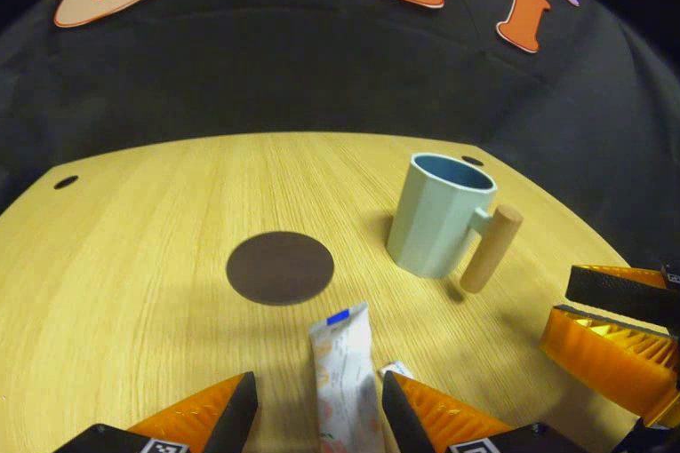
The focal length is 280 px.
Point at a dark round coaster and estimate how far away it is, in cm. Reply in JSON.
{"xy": [272, 278], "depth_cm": 21.7}
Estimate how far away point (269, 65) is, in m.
0.34
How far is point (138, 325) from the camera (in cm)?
17.4
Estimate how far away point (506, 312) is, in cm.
21.7
